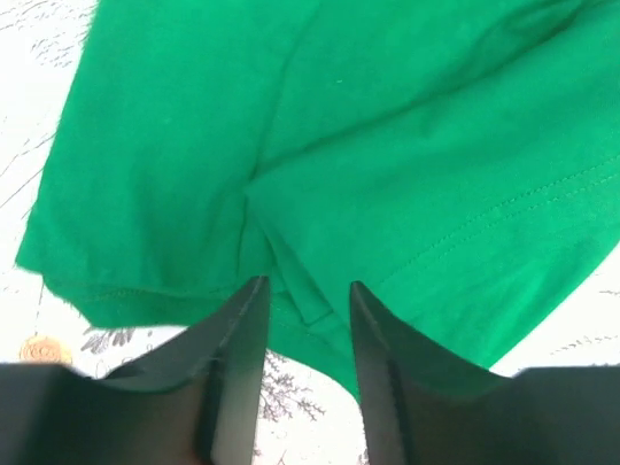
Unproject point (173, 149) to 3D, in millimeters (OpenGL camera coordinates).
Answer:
(-56, 34, -186)

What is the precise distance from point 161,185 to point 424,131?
11.3 cm

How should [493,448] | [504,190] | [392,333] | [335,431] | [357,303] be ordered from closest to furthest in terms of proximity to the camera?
[493,448] < [392,333] < [357,303] < [504,190] < [335,431]

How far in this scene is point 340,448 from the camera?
0.862 ft

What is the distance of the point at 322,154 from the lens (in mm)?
191

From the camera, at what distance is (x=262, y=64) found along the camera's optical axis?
0.177 meters

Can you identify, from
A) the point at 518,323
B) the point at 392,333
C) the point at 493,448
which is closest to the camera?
the point at 493,448

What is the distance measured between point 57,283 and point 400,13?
18.3cm

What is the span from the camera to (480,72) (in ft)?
0.593

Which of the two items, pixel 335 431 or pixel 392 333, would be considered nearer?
pixel 392 333

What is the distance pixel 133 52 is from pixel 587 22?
17.6cm

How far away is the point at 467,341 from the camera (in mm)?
224

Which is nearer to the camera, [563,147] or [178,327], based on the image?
[563,147]

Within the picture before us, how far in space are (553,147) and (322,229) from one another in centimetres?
10.4

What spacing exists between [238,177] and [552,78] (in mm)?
136

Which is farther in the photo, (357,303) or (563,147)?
(563,147)

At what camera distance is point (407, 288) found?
0.662 ft

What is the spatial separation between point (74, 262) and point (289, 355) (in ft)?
0.362

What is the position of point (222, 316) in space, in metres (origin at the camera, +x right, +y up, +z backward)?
(-0.021, -0.020, -0.107)

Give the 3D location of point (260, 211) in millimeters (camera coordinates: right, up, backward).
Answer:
(-22, 9, -197)

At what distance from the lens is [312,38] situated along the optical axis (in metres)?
0.173

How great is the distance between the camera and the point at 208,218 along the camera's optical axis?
199 mm

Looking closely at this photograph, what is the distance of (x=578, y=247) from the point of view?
0.200 m
